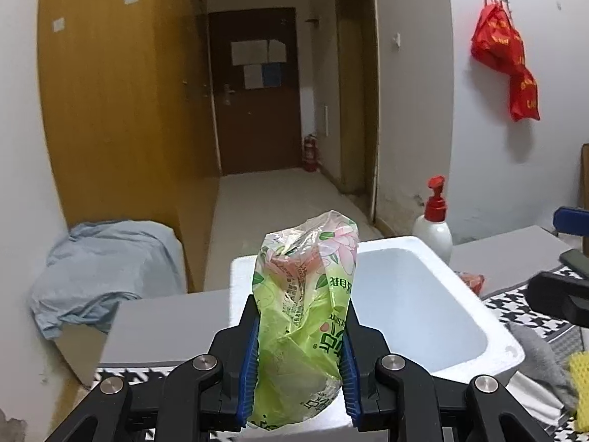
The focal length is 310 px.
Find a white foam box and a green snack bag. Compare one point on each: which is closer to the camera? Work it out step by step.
White foam box: at (406, 293), depth ~ 27.4 cm
Green snack bag: at (304, 266), depth ~ 11.0 cm
Comparison: 11.0 < 27.4
Closer: green snack bag
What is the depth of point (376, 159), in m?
2.146
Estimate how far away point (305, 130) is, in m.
3.768
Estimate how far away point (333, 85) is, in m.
2.770
